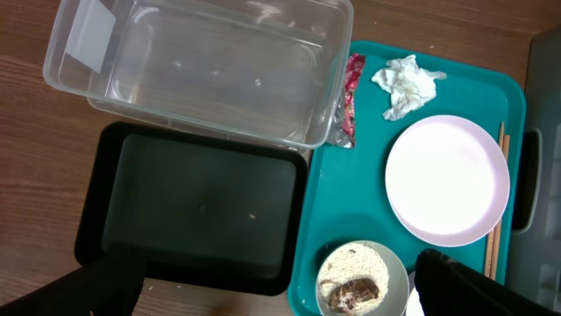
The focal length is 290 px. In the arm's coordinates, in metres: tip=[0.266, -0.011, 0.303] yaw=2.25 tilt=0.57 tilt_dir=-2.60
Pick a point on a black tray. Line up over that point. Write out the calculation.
Black tray: at (195, 197)
Spot straight below the gripper: (261, 205)
Error right in the picture ~ -0.091 m
Error up in the picture ~ 0.011 m
Picture right, in the arm's axes = (cos(yaw), sin(yaw)) = (cos(2.25), sin(2.25)) = (-0.628, 0.778)
Picture up, in the arm's axes = (-sin(yaw), cos(yaw)) = (-0.778, -0.628)
Move = error right * picture right + error up * picture up = -0.091 * (-0.628, 0.778) + 0.011 * (-0.778, -0.628) = (0.049, -0.078) m
Goal = tip + move = (0.266, -0.011) + (0.049, -0.078) = (0.315, -0.089) m
Length of the move = sqrt(0.049**2 + (-0.078)**2) = 0.092 m
Already lined up (within 0.02 m)? 0.092 >= 0.02, so no
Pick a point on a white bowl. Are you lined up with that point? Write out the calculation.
White bowl: at (392, 298)
Spot straight below the gripper: (261, 205)
Error right in the picture ~ 0.176 m
Error up in the picture ~ -0.121 m
Picture right, in the arm's axes = (cos(yaw), sin(yaw)) = (cos(2.25), sin(2.25)) = (-0.628, 0.778)
Picture up, in the arm's axes = (-sin(yaw), cos(yaw)) = (-0.778, -0.628)
Move = error right * picture right + error up * picture up = 0.176 * (-0.628, 0.778) + (-0.121) * (-0.778, -0.628) = (-0.016, 0.213) m
Goal = tip + move = (0.266, -0.011) + (-0.016, 0.213) = (0.250, 0.202) m
Length of the move = sqrt((-0.016)**2 + 0.213**2) = 0.214 m
Lined up (within 0.02 m)? 0.214 >= 0.02, so no
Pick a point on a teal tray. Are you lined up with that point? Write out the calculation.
Teal tray: at (347, 213)
Spot straight below the gripper: (261, 205)
Error right in the picture ~ 0.123 m
Error up in the picture ~ -0.011 m
Picture right, in the arm's axes = (cos(yaw), sin(yaw)) = (cos(2.25), sin(2.25)) = (-0.628, 0.778)
Picture up, in the arm's axes = (-sin(yaw), cos(yaw)) = (-0.778, -0.628)
Move = error right * picture right + error up * picture up = 0.123 * (-0.628, 0.778) + (-0.011) * (-0.778, -0.628) = (-0.069, 0.103) m
Goal = tip + move = (0.266, -0.011) + (-0.069, 0.103) = (0.197, 0.092) m
Length of the move = sqrt((-0.069)**2 + 0.103**2) = 0.124 m
Lined up (within 0.02 m)? 0.124 >= 0.02, so no
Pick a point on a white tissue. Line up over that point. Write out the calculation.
White tissue: at (406, 80)
Spot straight below the gripper: (261, 205)
Error right in the picture ~ 0.201 m
Error up in the picture ~ 0.179 m
Picture right, in the arm's axes = (cos(yaw), sin(yaw)) = (cos(2.25), sin(2.25)) = (-0.628, 0.778)
Picture up, in the arm's axes = (-sin(yaw), cos(yaw)) = (-0.778, -0.628)
Move = error right * picture right + error up * picture up = 0.201 * (-0.628, 0.778) + 0.179 * (-0.778, -0.628) = (-0.265, 0.044) m
Goal = tip + move = (0.266, -0.011) + (-0.265, 0.044) = (0.001, 0.033) m
Length of the move = sqrt((-0.265)**2 + 0.044**2) = 0.269 m
Already lined up (within 0.02 m)? 0.269 >= 0.02, so no
